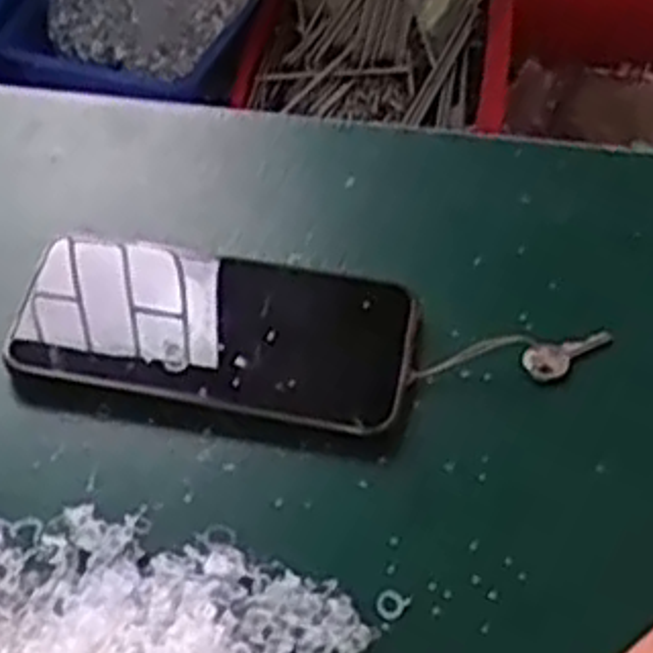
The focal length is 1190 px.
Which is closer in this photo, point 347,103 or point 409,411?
point 409,411

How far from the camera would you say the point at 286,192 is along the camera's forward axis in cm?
53.7

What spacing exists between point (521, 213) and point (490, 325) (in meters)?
0.061

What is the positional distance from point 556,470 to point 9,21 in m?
1.079

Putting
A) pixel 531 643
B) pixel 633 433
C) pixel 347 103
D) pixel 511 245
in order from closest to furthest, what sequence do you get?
pixel 531 643, pixel 633 433, pixel 511 245, pixel 347 103

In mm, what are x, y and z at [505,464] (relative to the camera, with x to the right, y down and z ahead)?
(68, 53, 461)

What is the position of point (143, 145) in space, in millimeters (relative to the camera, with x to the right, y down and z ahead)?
(-85, -84, 550)

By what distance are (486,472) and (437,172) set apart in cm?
15.3

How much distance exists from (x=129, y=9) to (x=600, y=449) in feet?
3.482

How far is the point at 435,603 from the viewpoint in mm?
424

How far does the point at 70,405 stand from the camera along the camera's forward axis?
466 millimetres

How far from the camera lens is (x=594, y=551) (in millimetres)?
438

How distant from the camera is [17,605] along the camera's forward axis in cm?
41.1

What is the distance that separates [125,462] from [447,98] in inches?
38.86

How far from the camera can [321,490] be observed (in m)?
0.448

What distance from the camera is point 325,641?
1.342 ft

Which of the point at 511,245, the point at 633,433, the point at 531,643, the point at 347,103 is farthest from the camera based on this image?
the point at 347,103

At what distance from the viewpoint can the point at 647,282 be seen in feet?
1.688

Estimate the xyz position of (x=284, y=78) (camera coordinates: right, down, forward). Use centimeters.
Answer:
(-5.0, -29.1, 139.7)

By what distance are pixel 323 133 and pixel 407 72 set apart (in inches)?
33.77

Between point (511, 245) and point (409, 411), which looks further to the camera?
point (511, 245)

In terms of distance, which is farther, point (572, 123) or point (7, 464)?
point (572, 123)

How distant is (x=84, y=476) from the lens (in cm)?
44.9
